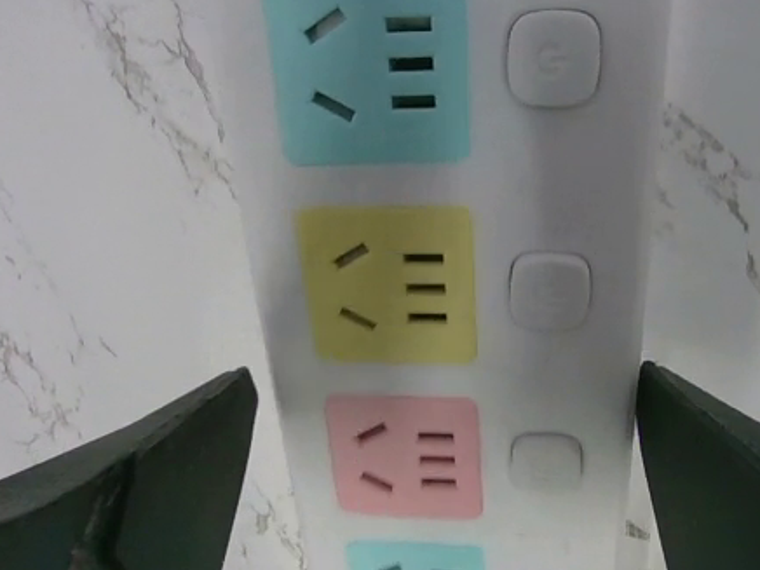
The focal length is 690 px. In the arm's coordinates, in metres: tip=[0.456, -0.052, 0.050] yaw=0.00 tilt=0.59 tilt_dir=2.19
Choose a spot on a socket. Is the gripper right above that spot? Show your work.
Socket: pixel (365, 30)
Going straight down, the gripper lands at: (442, 384)
Offset right in the picture ≈ -0.006 m
Offset up in the picture ≈ 0.073 m
Picture right, in the arm's axes = (cos(yaw), sin(yaw)) = (cos(0.00), sin(0.00)) = (1.000, 0.000)
Picture up, in the arm's axes = (-sin(yaw), cos(yaw)) = (0.000, 1.000)
Move = offset right × picture right + offset up × picture up = -0.006 × (1.000, 0.000) + 0.073 × (0.000, 1.000) = (-0.006, 0.073) m
New position = tip + move = (0.456, -0.052) + (-0.006, 0.073) = (0.450, 0.021) m
Distance to move = √((-0.006)² + 0.073²) = 0.073 m
Lined up (within 0.02 m)? 0.073 ≥ 0.02, so no
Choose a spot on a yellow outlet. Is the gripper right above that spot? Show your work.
Yellow outlet: pixel (389, 269)
Going straight down, the gripper lands at: (442, 384)
Offset right in the picture ≈ -0.005 m
Offset up in the picture ≈ 0.032 m
Picture right, in the arm's axes = (cos(yaw), sin(yaw)) = (cos(0.00), sin(0.00)) = (1.000, 0.000)
Picture up, in the arm's axes = (-sin(yaw), cos(yaw)) = (0.000, 1.000)
Move = offset right × picture right + offset up × picture up = -0.005 × (1.000, 0.000) + 0.032 × (0.000, 1.000) = (-0.005, 0.032) m
New position = tip + move = (0.456, -0.052) + (-0.005, 0.032) = (0.451, -0.020) m
Distance to move = √((-0.005)² + 0.032²) = 0.032 m
Lined up (within 0.02 m)? 0.032 ≥ 0.02, so no
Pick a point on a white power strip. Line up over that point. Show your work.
White power strip: pixel (443, 70)
Going straight down, the gripper lands at: (442, 384)
Offset right in the picture ≈ 0.006 m
Offset up in the picture ≈ 0.067 m
Picture right, in the arm's axes = (cos(yaw), sin(yaw)) = (cos(0.00), sin(0.00)) = (1.000, 0.000)
Picture up, in the arm's axes = (-sin(yaw), cos(yaw)) = (0.000, 1.000)
Move = offset right × picture right + offset up × picture up = 0.006 × (1.000, 0.000) + 0.067 × (0.000, 1.000) = (0.006, 0.067) m
New position = tip + move = (0.456, -0.052) + (0.006, 0.067) = (0.462, 0.015) m
Distance to move = √(0.006² + 0.067²) = 0.067 m
Lined up to begin with (within 0.02 m)? 0.067 ≥ 0.02, so no
